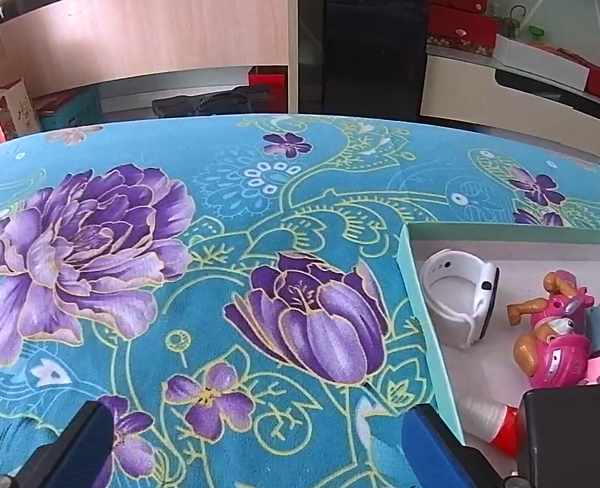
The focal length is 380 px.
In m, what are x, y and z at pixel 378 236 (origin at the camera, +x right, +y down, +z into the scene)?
(0.055, -0.006, 0.261)

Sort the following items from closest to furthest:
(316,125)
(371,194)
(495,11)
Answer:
(371,194)
(316,125)
(495,11)

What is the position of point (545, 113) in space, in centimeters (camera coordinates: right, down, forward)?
(93.7, -52.3, 118.3)

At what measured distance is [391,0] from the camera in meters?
0.974

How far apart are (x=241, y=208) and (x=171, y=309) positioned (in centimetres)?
9.8

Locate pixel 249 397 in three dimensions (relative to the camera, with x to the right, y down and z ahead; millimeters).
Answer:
(-23, 72, 169)

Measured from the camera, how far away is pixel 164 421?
153mm

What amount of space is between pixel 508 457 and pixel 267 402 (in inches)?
4.75

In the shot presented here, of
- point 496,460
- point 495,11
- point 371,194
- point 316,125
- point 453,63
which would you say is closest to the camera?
point 496,460

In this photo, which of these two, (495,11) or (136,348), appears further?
(495,11)

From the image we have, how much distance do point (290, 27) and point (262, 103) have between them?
1.563 ft

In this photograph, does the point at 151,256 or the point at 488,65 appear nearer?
the point at 151,256

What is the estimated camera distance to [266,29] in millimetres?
1202

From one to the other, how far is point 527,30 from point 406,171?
5.224 ft

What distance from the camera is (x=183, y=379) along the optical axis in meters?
0.173

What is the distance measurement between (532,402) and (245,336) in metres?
0.143

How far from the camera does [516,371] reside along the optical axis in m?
0.179

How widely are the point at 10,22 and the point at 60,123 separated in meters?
0.546

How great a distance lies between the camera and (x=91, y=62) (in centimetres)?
123.1

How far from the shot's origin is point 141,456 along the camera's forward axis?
0.139 m

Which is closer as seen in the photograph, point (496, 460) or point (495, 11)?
point (496, 460)

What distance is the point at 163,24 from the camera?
1.161m

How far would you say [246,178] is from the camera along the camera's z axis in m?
0.302
